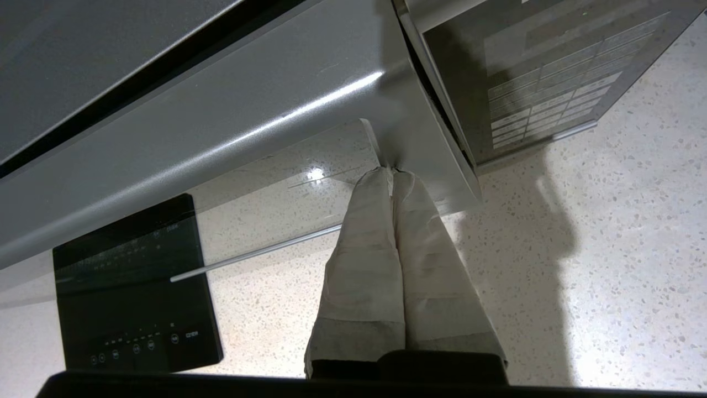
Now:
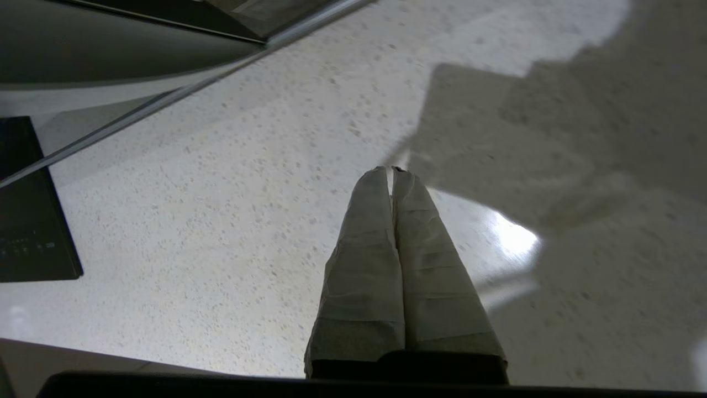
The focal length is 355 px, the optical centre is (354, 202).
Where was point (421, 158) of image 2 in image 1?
[560, 223]
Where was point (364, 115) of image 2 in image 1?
[520, 203]
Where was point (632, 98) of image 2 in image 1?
[669, 184]
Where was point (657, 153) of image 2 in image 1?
[689, 208]
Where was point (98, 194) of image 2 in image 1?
[260, 281]
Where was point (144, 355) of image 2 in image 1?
out of view
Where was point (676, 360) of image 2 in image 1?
out of view
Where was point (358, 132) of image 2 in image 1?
[516, 213]
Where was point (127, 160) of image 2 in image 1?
[305, 249]
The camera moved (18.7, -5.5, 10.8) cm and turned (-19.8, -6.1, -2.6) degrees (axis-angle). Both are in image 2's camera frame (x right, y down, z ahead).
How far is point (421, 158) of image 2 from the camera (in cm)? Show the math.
Match in image 1: (560, 223)
Lens distortion: small
With the camera's turn undone = (560, 223) rotated by (19.8, 6.1, 2.6) degrees = (625, 106)
Disparity in x = 625 - 421 = 204 px
Pixels from centre = 625 - 354 = 271 px
Depth = (focal length * move right - pixels from centre * move ahead) / disparity = (355 * 18.7 - 271 * 10.8) / 204 = (6638.5 - 2926.8) / 204 = 3711.7 / 204 = 18.2 cm
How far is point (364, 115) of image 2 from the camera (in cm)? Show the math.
Match in image 1: (520, 203)
Lens distortion: small
With the camera's turn undone = (520, 203) rotated by (19.8, 6.1, 2.6) degrees = (584, 81)
Disparity in x = 584 - 364 = 220 px
Pixels from centre = 584 - 354 = 230 px
Depth = (focal length * move right - pixels from centre * move ahead) / disparity = (355 * 18.7 - 230 * 10.8) / 220 = (6638.5 - 2484) / 220 = 4154.5 / 220 = 18.9 cm
